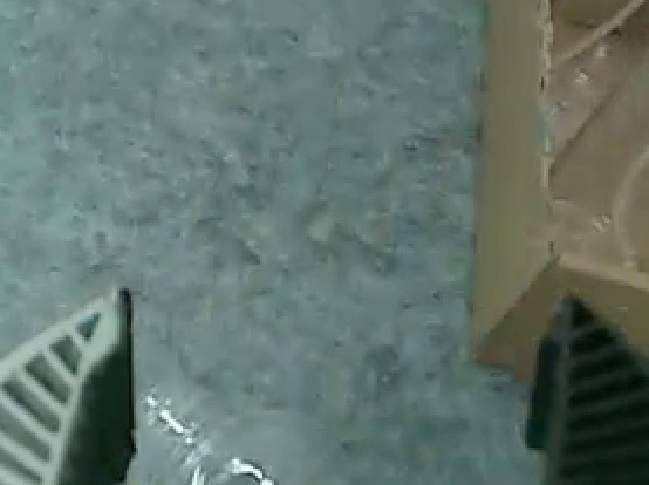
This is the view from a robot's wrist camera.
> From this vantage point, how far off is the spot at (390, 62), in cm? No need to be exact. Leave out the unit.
40
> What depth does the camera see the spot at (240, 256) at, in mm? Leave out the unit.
336
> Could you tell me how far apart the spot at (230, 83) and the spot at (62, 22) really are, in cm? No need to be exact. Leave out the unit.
6
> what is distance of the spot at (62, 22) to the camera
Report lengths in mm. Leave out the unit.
367
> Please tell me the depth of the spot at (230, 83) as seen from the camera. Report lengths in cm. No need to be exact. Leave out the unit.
37
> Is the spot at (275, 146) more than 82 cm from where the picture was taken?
No
